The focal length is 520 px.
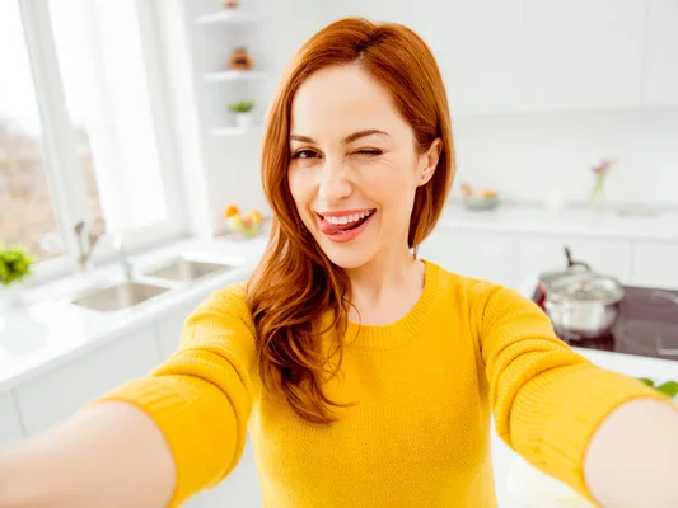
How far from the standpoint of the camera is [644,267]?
250cm

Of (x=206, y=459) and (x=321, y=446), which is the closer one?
(x=206, y=459)

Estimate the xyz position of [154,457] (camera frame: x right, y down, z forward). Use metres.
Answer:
(-0.17, 0.19, 0.49)

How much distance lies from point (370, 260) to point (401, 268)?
6 cm

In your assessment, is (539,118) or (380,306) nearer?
(380,306)

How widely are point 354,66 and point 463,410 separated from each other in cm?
52

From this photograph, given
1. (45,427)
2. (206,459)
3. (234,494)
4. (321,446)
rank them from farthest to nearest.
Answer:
(234,494) > (45,427) > (321,446) > (206,459)

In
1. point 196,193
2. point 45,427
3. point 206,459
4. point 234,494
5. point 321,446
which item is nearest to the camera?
point 206,459

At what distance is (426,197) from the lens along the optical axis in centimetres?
90

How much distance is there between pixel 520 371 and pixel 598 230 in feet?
7.36

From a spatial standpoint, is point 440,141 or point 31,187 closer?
point 440,141

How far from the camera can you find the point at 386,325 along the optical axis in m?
0.82

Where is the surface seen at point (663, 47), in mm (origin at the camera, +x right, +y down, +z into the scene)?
(1549, -987, 2448)

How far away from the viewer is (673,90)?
2482 millimetres

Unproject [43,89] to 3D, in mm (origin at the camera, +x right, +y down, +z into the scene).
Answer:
(-1304, -728, 2310)

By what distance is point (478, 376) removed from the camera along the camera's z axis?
79 cm

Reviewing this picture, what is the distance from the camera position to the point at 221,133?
281 centimetres

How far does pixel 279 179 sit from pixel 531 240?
2.22 metres

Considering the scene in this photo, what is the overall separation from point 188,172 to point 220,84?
1.73 ft

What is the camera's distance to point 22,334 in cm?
178

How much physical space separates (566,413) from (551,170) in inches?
115

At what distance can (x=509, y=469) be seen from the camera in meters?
0.95

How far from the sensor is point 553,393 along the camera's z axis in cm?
57
